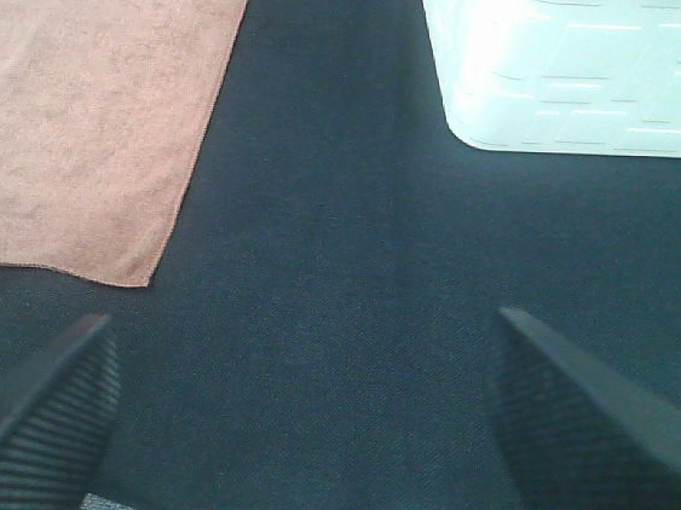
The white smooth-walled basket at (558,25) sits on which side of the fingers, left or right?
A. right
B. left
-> A. right
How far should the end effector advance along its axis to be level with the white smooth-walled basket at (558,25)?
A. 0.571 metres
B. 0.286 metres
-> B. 0.286 metres
